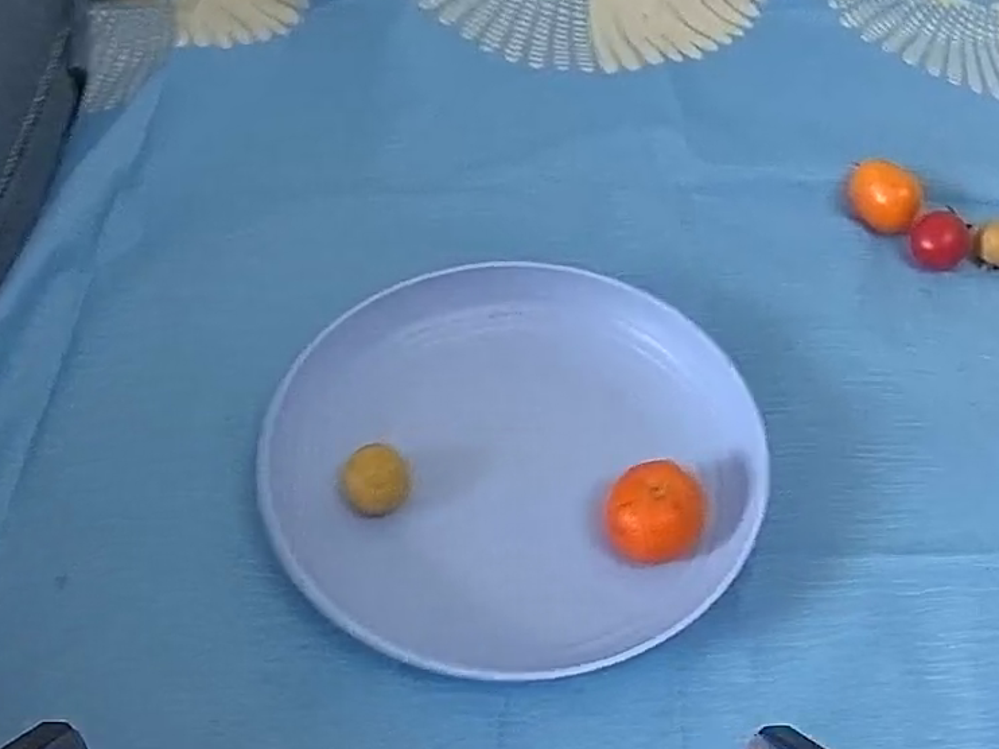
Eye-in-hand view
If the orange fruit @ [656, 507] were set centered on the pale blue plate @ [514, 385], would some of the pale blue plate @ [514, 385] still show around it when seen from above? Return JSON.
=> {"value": "yes"}
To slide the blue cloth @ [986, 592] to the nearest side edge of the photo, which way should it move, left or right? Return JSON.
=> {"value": "right"}
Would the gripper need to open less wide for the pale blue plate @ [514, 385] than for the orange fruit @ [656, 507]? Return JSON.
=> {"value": "no"}
